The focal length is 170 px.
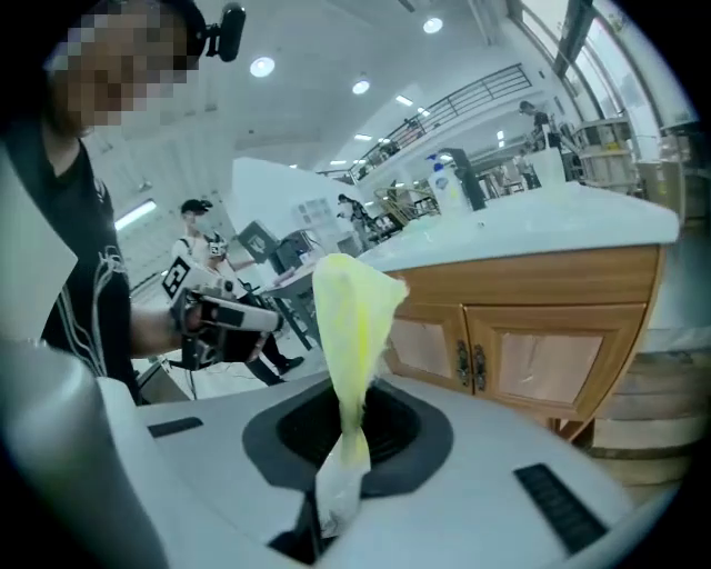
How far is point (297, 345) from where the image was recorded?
1883 mm

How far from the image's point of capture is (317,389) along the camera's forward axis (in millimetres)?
76

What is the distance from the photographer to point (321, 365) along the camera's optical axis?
135.7 centimetres

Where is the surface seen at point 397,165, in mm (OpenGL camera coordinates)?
(1482, 4234, -5018)

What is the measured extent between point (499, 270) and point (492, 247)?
0.109 feet

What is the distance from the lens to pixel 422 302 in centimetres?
30.4

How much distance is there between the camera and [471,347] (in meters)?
0.263

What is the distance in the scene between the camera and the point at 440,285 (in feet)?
0.840

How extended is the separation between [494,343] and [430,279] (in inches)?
6.25

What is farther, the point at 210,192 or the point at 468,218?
the point at 210,192

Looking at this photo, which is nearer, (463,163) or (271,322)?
(271,322)

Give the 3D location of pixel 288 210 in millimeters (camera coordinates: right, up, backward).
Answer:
(-1449, 1660, -3352)

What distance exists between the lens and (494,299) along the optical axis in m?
0.199

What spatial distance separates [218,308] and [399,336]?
0.391 meters

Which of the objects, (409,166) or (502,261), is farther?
(409,166)

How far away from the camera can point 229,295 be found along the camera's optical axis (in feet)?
0.751

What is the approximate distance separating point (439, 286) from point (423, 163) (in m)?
6.304
